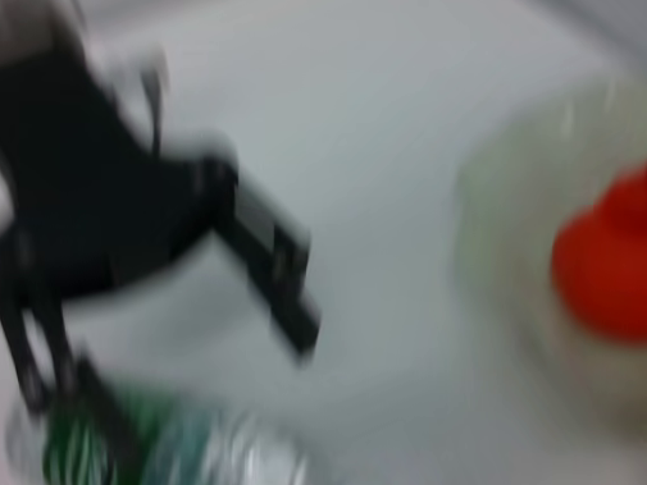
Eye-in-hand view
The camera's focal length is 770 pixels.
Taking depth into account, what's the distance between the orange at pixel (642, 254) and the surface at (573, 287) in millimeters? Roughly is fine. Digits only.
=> 38
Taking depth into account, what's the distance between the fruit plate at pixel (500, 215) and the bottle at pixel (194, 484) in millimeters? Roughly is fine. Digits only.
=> 214
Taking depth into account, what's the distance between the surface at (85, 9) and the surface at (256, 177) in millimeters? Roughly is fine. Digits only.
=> 324
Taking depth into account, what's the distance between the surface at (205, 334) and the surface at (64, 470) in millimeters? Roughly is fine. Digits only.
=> 127
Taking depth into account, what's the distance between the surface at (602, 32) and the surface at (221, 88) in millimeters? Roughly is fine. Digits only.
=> 301
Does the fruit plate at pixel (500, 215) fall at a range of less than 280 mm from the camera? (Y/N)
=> N
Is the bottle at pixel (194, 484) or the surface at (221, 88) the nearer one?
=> bottle at pixel (194, 484)
